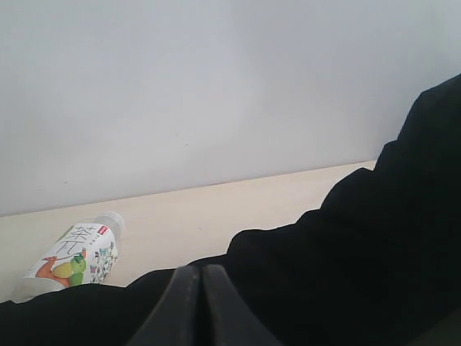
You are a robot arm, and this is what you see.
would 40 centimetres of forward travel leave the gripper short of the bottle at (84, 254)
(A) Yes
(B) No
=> (B) No
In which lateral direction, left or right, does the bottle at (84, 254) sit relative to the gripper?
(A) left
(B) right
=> (A) left
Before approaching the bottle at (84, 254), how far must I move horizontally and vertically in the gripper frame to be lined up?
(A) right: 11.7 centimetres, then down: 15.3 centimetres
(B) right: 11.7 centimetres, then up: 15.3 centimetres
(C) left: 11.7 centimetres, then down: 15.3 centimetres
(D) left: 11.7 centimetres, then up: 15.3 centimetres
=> (C) left: 11.7 centimetres, then down: 15.3 centimetres
